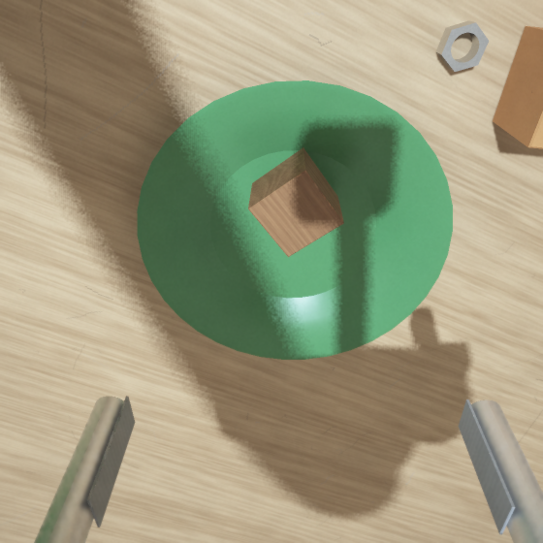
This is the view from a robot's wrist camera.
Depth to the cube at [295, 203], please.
19.6 centimeters
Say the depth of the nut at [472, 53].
19.0 centimeters
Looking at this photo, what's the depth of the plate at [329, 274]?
25.2 centimeters
